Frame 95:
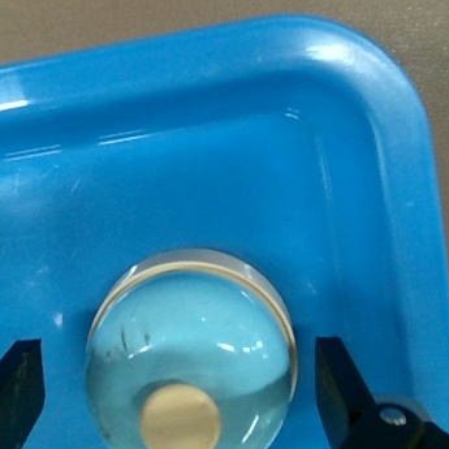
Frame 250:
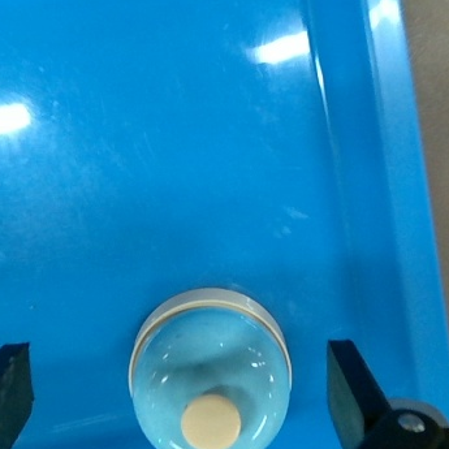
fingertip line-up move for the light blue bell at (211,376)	Right: 0.011 m / down: 0.015 m.
